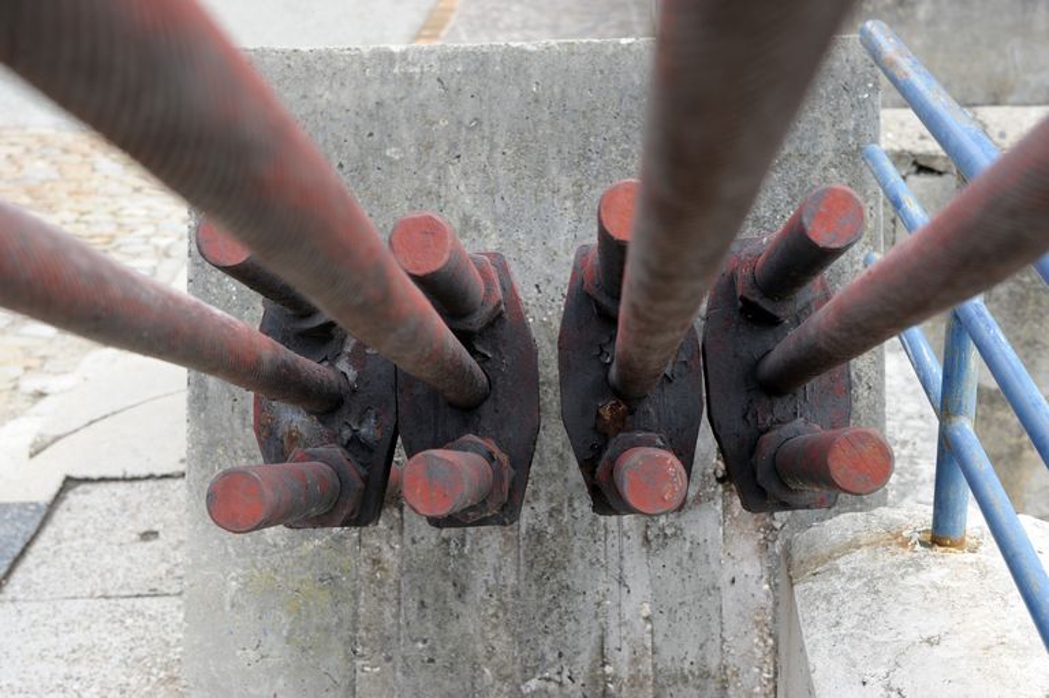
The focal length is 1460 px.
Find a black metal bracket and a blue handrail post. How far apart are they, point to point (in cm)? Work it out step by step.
Black metal bracket: pixel (499, 406), depth: about 172.5 cm
Blue handrail post: pixel (948, 414), depth: about 188.0 cm
Difference across the image: about 57.6 cm
Depth difference = 188.0 - 172.5 = 15.5 cm
Total distance = sqrt(difference across the image^2 + depth difference^2) = sqrt(57.6^2 + 15.5^2) = 59.6 cm
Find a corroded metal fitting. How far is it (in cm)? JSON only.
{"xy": [287, 492], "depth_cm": 153.6}
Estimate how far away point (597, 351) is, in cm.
172.3
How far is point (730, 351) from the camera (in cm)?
173.1
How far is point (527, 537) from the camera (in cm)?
221.4
